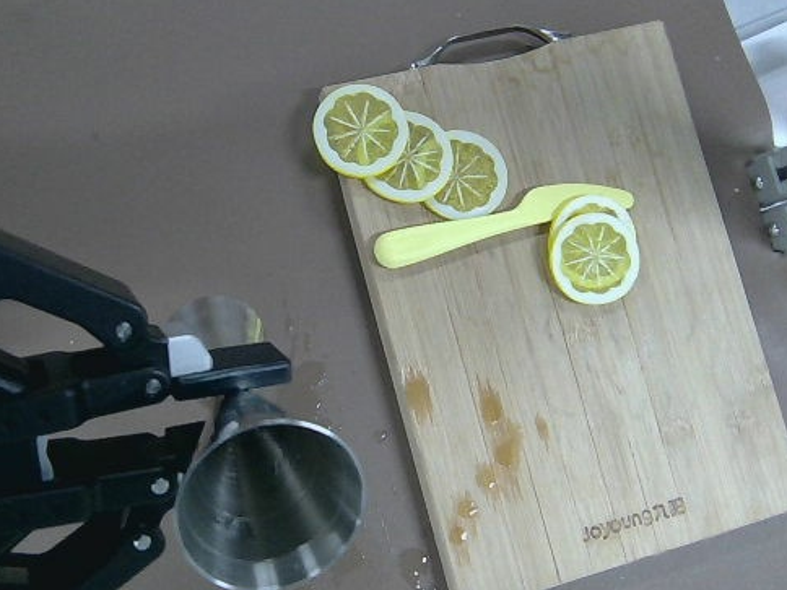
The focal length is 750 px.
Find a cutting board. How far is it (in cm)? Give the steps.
Position in the image: (586, 441)
Edges: (483, 63), (632, 560)
Span in the image = √((632 − 483)² + (560 − 63)²) = 519 px
True span ≈ 32.2 cm
Distance = focal length × true span ÷ span in the image = 750 × 32.2 ÷ 519 = 46.5 cm
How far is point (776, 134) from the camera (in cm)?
63.7
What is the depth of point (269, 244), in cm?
46.7
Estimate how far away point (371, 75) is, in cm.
48.7
